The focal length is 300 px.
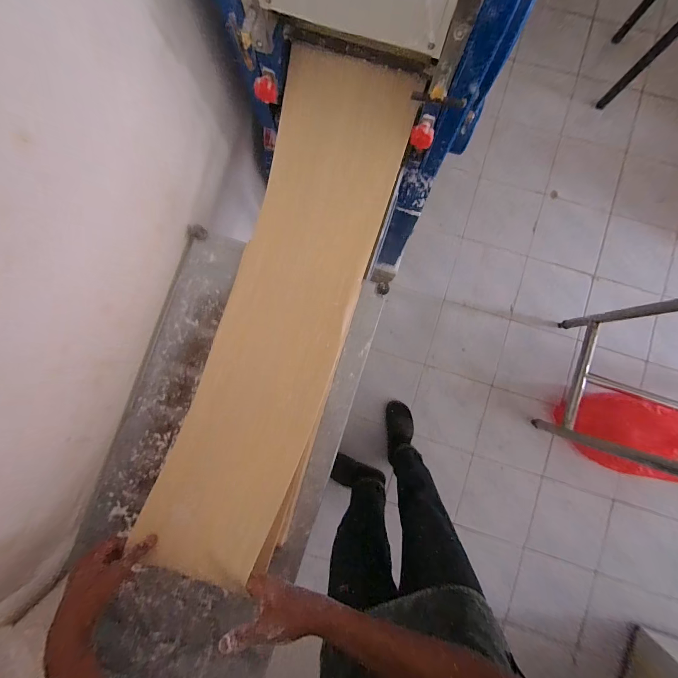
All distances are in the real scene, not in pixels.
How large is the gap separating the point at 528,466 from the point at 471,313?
2.295 feet

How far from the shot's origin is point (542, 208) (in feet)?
4.518

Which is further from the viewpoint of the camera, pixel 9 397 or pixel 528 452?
pixel 528 452

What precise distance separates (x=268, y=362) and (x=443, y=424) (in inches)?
39.39

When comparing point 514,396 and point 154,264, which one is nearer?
point 154,264

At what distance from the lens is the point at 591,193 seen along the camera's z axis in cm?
134.9

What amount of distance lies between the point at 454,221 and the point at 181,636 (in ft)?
5.039

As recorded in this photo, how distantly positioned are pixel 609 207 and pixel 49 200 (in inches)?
73.25

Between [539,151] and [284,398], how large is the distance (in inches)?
66.72

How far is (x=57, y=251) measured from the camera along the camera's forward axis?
35.6 cm

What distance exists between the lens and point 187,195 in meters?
0.543

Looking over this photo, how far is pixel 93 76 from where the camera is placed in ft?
1.118

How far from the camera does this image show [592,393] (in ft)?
4.210

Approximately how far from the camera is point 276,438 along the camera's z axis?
1.679ft

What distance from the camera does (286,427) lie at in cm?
51.7

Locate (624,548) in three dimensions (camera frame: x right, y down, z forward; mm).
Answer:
(1203, 883, 1270)

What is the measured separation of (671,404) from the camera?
112.3 cm

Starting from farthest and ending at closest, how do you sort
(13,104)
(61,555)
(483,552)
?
(483,552) → (61,555) → (13,104)

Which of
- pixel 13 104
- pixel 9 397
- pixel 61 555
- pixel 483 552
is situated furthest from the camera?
pixel 483 552

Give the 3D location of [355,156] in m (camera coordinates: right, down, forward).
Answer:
(0.030, -0.322, 0.530)

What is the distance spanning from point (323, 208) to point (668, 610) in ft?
6.938

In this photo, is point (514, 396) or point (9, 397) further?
point (514, 396)

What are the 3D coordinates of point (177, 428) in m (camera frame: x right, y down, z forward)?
(-0.294, 0.164, 0.550)
